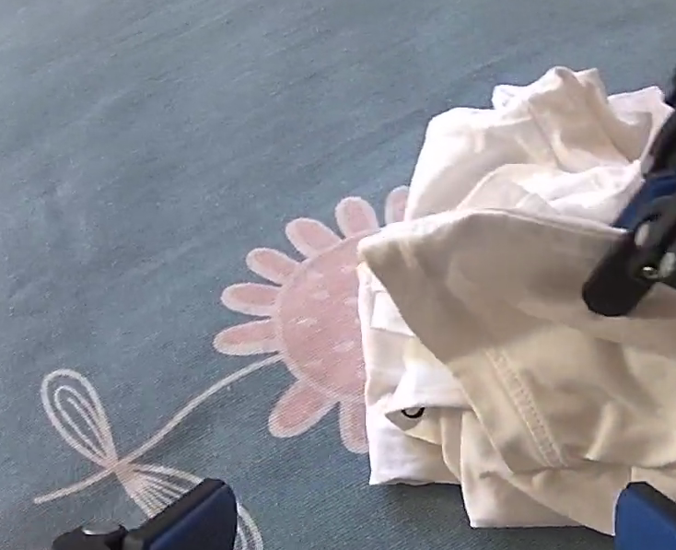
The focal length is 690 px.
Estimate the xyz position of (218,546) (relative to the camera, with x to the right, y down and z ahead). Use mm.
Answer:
(-26, 56, 135)

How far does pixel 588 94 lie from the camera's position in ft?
0.917

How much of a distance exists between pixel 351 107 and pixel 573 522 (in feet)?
0.829

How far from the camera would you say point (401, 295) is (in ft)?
0.828

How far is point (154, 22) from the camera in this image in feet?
1.449

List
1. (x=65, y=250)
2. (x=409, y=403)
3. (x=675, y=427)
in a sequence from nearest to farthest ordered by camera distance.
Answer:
(x=675, y=427) → (x=409, y=403) → (x=65, y=250)

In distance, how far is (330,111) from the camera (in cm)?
38.6

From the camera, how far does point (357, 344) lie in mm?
320

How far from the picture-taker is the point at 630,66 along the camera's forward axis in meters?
0.383

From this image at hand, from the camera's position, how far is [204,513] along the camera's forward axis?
13.0 centimetres

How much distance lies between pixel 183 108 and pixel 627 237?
0.291 metres

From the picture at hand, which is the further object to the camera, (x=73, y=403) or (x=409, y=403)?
(x=73, y=403)

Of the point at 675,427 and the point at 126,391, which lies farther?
the point at 126,391

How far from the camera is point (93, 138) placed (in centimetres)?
39.6

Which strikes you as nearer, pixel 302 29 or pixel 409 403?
pixel 409 403

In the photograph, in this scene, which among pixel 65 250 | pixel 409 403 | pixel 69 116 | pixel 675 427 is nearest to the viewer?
pixel 675 427

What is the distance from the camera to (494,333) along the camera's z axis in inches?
9.83

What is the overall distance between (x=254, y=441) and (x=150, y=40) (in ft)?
0.923

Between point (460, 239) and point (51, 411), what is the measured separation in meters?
0.219

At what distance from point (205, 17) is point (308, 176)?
15.9cm

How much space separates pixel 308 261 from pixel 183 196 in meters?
0.083

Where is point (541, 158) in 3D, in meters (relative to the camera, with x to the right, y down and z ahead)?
(0.085, -0.050, 0.277)

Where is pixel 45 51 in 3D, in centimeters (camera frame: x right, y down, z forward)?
(-21.1, -16.0, 44.1)
